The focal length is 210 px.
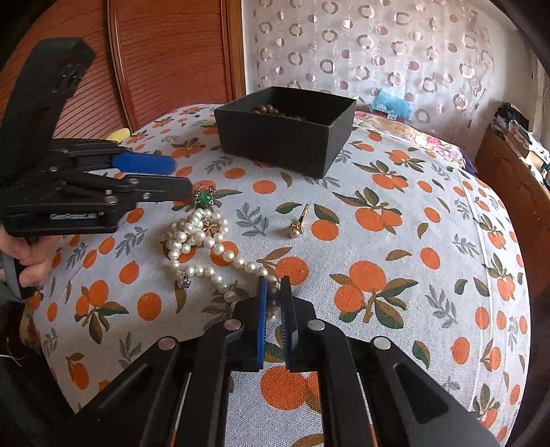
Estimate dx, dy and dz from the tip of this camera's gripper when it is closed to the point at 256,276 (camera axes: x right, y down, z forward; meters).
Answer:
(-0.012, -0.008, 0.005)

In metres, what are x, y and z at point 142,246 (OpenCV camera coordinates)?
(-0.109, 0.012, 0.152)

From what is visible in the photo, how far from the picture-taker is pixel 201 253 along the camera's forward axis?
0.147 metres

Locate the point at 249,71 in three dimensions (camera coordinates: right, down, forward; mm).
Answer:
(-267, -1730, 1790)

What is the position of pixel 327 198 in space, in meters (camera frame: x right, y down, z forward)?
(0.047, -0.029, 0.181)

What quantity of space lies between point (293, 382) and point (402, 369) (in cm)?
6.3

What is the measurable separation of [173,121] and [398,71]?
193.0 centimetres

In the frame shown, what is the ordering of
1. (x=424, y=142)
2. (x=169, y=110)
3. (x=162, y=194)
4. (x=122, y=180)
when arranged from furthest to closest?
1. (x=424, y=142)
2. (x=169, y=110)
3. (x=162, y=194)
4. (x=122, y=180)

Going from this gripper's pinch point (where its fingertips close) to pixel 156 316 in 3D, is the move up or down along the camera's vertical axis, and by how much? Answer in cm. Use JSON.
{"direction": "down", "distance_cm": 1.9}

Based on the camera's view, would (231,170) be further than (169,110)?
No

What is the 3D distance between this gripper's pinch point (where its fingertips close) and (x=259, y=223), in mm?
57

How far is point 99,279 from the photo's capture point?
0.130 m

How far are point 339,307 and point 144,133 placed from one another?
0.426 metres

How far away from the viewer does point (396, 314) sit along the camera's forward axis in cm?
11.3

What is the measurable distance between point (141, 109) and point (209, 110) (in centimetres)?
61.6

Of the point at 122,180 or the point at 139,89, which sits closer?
the point at 122,180

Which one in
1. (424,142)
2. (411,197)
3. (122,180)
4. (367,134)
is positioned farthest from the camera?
(424,142)

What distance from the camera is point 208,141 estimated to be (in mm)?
264

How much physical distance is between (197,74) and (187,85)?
95mm

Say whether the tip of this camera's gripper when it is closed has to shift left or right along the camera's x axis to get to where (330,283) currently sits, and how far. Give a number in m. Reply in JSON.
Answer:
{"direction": "right", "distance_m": 0.036}

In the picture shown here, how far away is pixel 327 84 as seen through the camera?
1602 millimetres

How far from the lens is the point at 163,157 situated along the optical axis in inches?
6.42

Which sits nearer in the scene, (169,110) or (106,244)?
(106,244)

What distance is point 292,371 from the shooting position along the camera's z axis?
6.8 cm

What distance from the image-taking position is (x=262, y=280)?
0.373 feet

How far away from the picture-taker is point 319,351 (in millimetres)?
68

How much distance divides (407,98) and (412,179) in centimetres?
189.3
